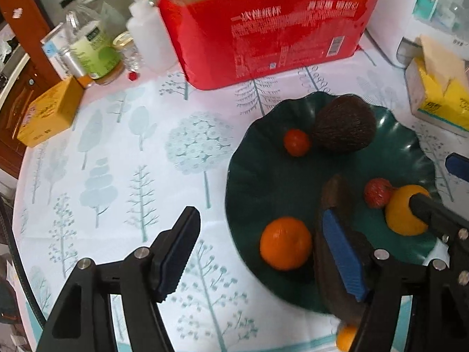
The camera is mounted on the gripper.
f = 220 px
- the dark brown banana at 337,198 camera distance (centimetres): 17.8
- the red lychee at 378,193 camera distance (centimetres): 18.4
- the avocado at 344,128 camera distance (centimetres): 19.8
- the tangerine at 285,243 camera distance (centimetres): 16.0
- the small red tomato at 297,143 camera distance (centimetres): 21.7
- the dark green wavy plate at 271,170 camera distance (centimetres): 22.1
